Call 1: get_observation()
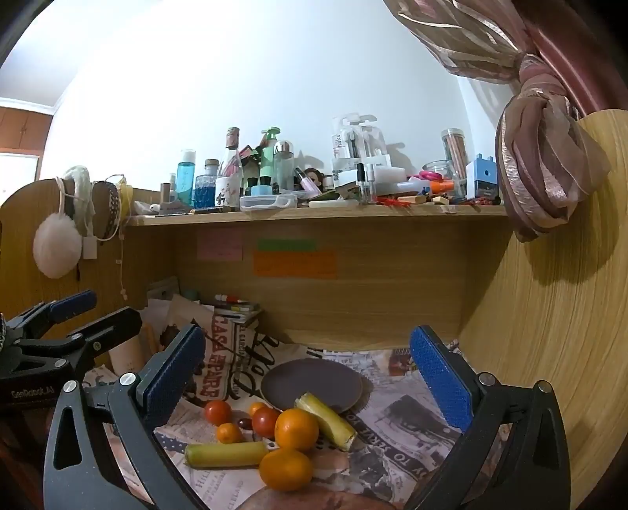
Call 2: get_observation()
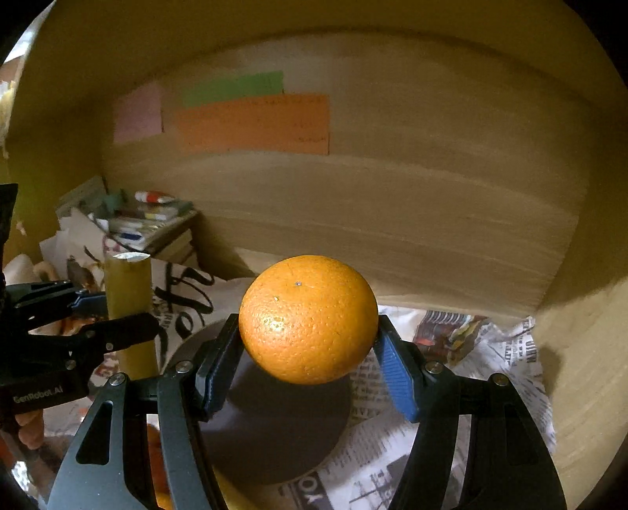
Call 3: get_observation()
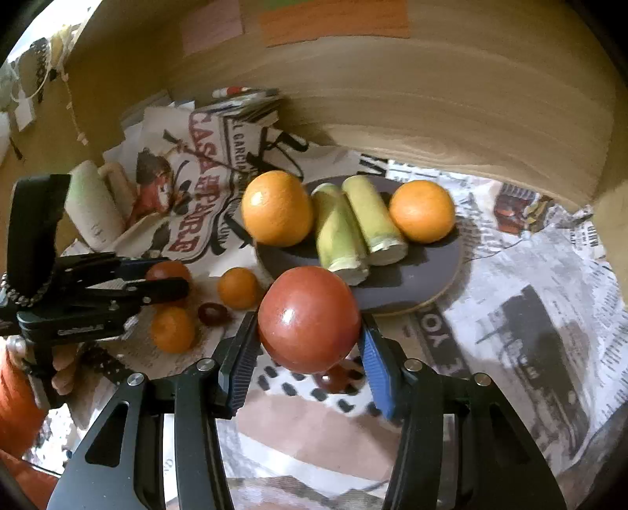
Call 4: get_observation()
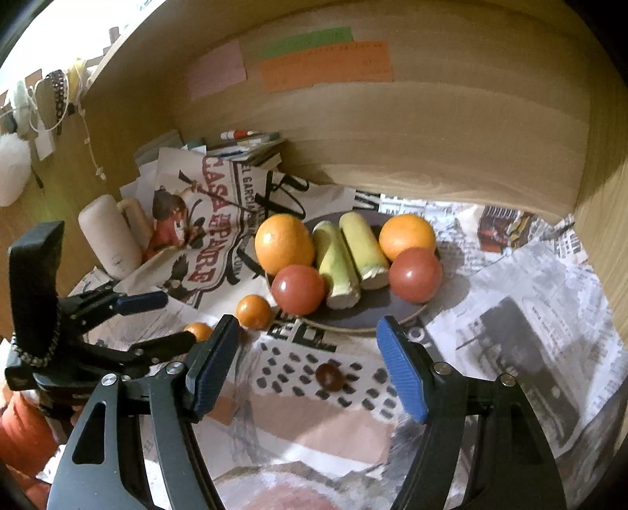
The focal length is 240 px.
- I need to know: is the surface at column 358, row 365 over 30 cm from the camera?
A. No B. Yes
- A
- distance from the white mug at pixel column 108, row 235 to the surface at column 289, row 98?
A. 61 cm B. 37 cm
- B
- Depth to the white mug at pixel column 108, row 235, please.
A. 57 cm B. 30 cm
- B
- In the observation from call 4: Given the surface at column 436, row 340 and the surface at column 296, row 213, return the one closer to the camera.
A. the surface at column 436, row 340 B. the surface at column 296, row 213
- A
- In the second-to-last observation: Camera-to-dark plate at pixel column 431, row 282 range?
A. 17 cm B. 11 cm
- A
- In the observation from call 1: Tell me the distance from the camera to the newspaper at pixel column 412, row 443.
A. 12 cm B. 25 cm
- B
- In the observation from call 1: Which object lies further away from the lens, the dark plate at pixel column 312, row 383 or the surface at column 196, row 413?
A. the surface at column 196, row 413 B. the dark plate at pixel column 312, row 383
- B
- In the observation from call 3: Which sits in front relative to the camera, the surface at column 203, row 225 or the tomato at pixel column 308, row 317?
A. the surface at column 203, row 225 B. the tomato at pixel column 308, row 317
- B
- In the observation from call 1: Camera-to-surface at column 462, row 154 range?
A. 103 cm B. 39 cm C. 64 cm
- B
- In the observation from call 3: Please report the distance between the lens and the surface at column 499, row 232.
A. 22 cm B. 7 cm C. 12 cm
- A
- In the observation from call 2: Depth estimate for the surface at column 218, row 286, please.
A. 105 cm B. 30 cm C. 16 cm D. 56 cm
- B
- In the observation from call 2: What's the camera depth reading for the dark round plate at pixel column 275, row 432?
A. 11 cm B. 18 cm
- B
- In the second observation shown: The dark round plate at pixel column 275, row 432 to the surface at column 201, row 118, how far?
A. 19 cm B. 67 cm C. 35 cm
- C
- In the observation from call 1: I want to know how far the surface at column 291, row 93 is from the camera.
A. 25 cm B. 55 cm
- B
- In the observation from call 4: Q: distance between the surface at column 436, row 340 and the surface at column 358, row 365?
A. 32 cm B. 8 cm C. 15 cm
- B
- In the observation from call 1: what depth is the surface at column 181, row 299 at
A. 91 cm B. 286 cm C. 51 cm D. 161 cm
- C
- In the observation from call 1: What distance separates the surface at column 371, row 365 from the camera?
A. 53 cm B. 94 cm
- A
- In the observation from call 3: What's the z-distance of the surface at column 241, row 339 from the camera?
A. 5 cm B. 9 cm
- B
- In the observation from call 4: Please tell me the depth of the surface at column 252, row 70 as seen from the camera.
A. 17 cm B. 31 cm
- B
